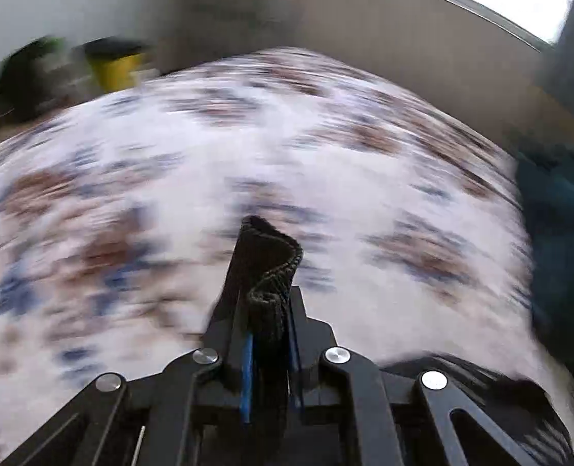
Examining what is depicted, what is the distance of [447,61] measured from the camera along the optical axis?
1.176 m

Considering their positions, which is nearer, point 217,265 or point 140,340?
point 140,340

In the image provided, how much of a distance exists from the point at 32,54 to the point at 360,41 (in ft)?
5.153

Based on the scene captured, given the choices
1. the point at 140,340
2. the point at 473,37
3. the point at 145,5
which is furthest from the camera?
the point at 145,5

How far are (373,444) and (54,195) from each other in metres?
0.582

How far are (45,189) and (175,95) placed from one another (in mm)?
419

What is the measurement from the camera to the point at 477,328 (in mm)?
450

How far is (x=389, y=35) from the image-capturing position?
1242 mm

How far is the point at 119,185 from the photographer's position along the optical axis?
0.483m

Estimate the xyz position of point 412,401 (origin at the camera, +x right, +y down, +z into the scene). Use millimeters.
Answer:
(35, 46, 72)

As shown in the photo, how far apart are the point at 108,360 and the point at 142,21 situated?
190.9cm

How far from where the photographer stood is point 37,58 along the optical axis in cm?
87.1

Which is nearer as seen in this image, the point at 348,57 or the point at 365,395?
the point at 365,395

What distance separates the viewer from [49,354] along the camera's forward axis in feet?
0.894

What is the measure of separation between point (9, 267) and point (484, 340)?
0.759 m

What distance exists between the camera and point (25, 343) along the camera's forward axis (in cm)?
26.6

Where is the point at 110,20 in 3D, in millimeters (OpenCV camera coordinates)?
(-982, -1179, 1247)

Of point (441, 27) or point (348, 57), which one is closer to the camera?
point (441, 27)

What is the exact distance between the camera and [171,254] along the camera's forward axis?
414 millimetres

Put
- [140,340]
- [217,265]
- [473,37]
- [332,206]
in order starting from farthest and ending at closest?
1. [473,37]
2. [332,206]
3. [217,265]
4. [140,340]

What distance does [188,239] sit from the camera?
43.5 cm

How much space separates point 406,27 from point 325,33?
430 millimetres

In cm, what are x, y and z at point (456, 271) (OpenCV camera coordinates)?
(31.7, 7.7, 52.4)
